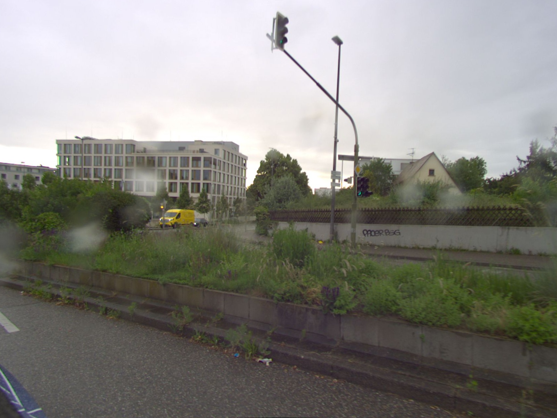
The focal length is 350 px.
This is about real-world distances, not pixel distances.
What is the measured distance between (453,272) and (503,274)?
1.68m

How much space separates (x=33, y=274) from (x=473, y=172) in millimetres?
72458

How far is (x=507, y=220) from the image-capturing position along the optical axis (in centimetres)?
1270

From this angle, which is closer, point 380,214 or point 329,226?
point 380,214

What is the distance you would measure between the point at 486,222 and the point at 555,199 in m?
2.31

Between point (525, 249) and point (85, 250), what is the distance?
13.6m

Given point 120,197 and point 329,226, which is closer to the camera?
point 120,197

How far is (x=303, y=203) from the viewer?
2385 cm

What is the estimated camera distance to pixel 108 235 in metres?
8.84

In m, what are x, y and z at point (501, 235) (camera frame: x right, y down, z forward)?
(8.07, 0.94, 12.53)

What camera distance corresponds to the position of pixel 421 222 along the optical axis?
1474 centimetres

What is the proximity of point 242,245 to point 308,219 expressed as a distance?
12.8 metres

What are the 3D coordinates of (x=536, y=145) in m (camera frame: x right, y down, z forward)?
(41.88, -9.97, 55.89)

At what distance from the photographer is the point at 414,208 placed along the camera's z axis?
1494 cm

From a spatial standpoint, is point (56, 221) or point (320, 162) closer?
point (56, 221)

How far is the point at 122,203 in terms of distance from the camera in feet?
32.3

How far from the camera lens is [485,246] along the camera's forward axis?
42.2ft

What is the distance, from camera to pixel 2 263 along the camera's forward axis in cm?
847

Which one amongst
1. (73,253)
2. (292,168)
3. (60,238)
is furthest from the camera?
(292,168)

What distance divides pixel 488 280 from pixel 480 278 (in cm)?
31

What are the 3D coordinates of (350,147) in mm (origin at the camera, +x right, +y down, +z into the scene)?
(3165, -2631, 15120)

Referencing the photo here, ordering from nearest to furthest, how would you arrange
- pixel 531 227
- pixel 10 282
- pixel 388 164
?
1. pixel 10 282
2. pixel 531 227
3. pixel 388 164

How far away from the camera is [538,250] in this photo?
1177cm
